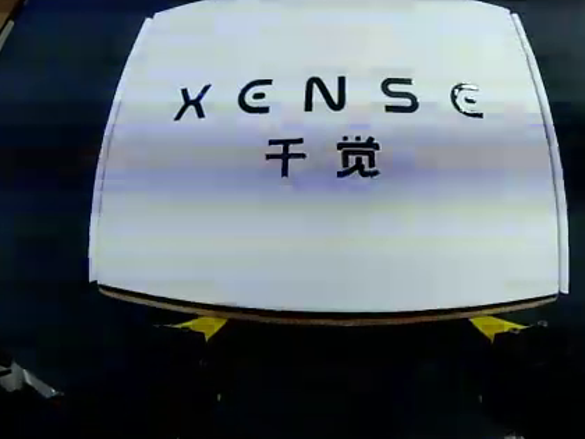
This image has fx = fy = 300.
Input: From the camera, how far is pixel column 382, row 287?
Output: ~8.7 cm
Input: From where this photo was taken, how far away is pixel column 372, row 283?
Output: ~8.8 cm
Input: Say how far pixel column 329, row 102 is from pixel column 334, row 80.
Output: ~1.0 cm
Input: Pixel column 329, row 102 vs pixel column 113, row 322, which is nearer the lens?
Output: Pixel column 329, row 102
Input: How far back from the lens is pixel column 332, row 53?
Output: ~10.0 cm
